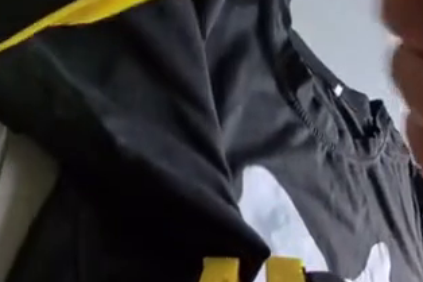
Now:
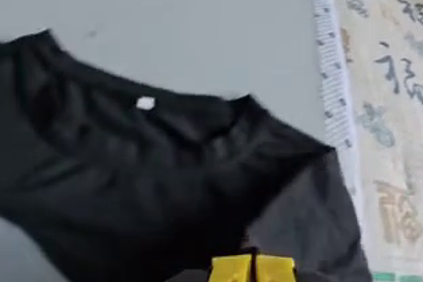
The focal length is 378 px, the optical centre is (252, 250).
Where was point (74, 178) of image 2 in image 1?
[309, 152]
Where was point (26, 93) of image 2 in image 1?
[267, 49]
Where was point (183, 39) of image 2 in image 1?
[334, 33]
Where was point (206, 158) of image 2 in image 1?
[369, 152]
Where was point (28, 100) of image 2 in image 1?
[270, 57]
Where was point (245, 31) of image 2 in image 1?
[359, 37]
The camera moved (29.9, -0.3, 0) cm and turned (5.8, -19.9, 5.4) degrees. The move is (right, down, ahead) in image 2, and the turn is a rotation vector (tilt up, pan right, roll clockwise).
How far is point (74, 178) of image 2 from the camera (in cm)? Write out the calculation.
Match in image 1: (309, 152)
Lens distortion: too large to triangulate
Depth by eye ≈ 29.3 cm
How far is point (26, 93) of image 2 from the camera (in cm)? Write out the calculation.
Match in image 1: (267, 49)
Lens distortion: too large to triangulate
Depth by eye ≈ 28.4 cm
